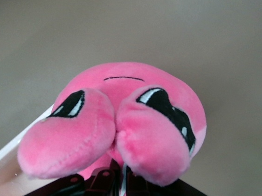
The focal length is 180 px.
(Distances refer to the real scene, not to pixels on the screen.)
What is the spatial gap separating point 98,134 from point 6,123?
44.6 cm

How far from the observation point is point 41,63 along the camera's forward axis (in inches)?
17.71

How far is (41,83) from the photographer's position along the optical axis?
1.476 ft

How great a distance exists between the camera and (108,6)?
45.3cm

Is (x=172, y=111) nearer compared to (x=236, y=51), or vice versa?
(x=172, y=111)

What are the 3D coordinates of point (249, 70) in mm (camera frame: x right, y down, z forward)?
(318, -75, 465)

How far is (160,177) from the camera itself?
99 millimetres

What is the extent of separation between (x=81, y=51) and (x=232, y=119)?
429 mm

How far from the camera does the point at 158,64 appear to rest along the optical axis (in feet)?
1.502

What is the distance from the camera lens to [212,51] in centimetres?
46.2

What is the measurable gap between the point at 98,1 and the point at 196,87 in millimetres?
331

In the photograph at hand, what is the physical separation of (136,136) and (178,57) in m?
0.391

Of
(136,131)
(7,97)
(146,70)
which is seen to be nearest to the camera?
(136,131)

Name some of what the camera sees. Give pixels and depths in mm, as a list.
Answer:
- toy (124, 118): 121 mm

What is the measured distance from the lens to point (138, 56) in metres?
0.456

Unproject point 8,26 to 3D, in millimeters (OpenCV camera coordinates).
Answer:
(-297, -176, 447)

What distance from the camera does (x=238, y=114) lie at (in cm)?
46.5
